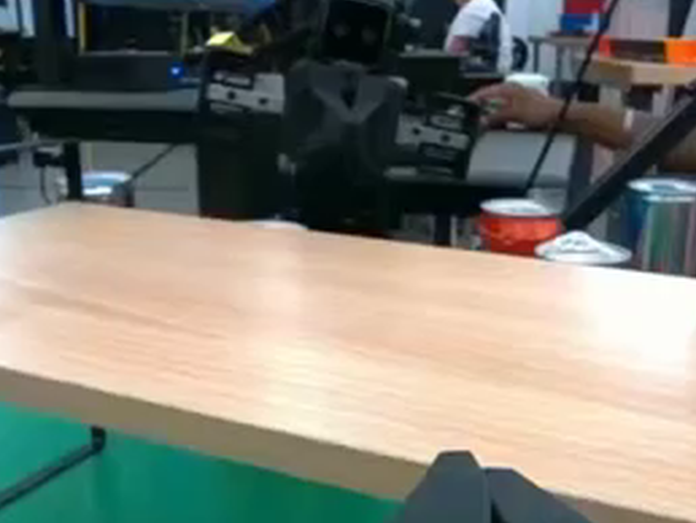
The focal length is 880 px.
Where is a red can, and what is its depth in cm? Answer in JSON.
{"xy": [519, 222], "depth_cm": 59.6}
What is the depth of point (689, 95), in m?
0.746
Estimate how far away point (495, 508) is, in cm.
9.1
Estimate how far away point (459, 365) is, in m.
0.260
